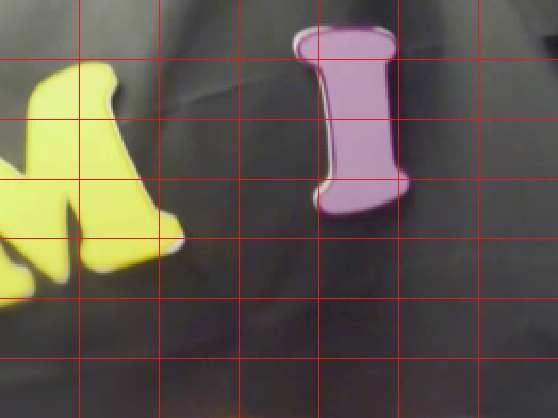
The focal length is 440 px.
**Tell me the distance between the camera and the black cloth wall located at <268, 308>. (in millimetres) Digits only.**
606

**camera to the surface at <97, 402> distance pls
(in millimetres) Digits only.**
607

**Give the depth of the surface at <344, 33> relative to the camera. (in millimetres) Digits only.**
547

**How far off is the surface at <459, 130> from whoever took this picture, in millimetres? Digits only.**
550

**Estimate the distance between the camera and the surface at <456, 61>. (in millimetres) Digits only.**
530

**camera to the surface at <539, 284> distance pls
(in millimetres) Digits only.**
558

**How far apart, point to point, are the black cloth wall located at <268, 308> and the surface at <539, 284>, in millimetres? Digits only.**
415

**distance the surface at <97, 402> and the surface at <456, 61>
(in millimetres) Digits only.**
813

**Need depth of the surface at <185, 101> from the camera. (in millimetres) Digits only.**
548

